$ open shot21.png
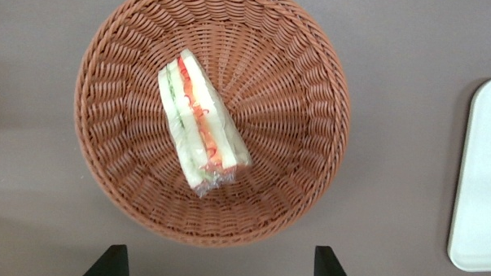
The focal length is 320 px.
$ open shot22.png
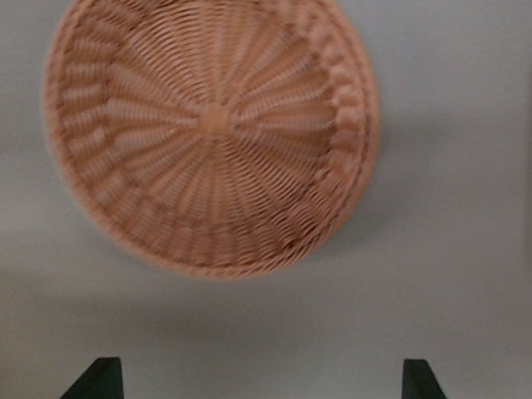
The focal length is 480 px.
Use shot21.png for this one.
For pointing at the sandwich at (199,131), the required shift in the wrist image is up.
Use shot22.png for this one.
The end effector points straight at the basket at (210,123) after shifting 7.3 cm to the left and 8.9 cm up.
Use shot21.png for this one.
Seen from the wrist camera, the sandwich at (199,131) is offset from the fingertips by 3.0 cm to the left.
